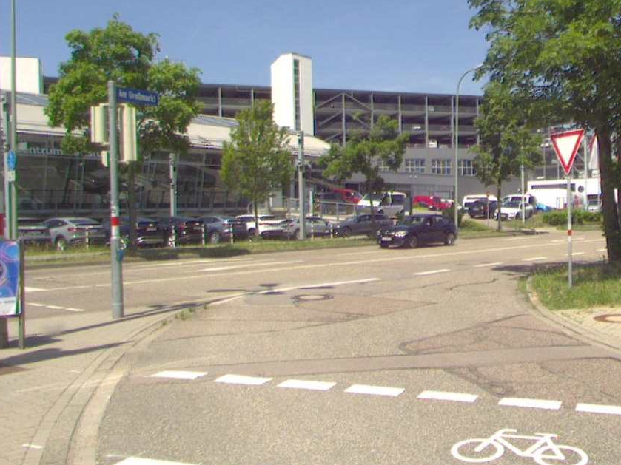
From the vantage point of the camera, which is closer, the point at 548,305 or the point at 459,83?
the point at 548,305

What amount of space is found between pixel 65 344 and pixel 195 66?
18.1 m

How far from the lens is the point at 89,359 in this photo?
834 cm

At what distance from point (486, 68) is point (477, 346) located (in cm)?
1028

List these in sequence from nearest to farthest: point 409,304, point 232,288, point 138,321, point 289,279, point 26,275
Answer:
point 26,275 → point 138,321 → point 409,304 → point 232,288 → point 289,279

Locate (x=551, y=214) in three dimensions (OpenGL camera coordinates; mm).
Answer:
(19279, 1378, -56006)

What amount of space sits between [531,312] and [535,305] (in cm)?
53

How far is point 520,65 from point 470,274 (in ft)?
18.9

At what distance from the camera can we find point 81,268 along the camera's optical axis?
22.3 m

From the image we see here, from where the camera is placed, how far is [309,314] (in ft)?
38.0

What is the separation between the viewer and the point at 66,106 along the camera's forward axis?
23.8 metres

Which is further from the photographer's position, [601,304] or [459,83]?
[459,83]

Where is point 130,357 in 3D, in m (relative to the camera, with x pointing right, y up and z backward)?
(-1.96, -1.34, -8.52)

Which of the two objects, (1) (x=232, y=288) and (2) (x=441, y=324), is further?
(1) (x=232, y=288)

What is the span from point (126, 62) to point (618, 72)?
19.4 metres

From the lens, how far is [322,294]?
13973 millimetres

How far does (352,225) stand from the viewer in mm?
46580

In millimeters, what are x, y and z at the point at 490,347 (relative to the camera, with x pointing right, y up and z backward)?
(2147, -1316, -8466)

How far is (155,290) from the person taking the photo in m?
15.9

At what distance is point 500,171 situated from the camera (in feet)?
140

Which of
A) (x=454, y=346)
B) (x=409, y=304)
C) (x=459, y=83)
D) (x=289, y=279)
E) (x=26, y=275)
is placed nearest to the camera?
(x=454, y=346)

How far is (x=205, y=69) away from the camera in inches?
1028

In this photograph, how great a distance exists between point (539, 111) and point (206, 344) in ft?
28.7
